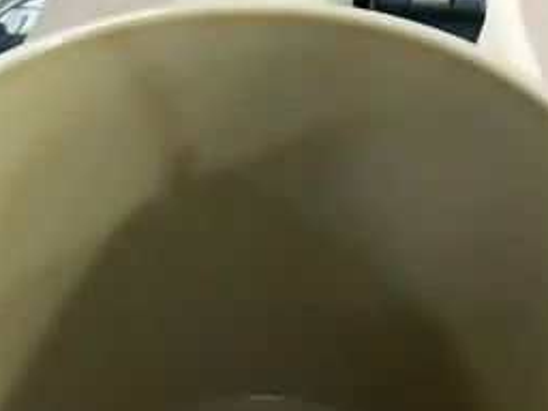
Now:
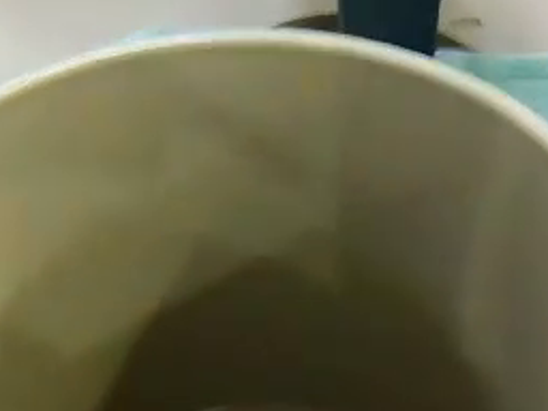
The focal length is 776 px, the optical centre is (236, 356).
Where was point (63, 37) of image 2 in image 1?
hidden
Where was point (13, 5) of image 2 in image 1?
hidden
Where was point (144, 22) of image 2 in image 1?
hidden
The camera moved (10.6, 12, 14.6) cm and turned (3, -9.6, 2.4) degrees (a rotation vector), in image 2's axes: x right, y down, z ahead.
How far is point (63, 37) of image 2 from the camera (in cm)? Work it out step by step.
Match in image 1: hidden, so can't triangulate
Depth by eye ≈ 40.4 cm
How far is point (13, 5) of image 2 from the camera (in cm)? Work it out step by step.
Match in image 1: hidden, so can't triangulate
Depth by eye ≈ 43.6 cm
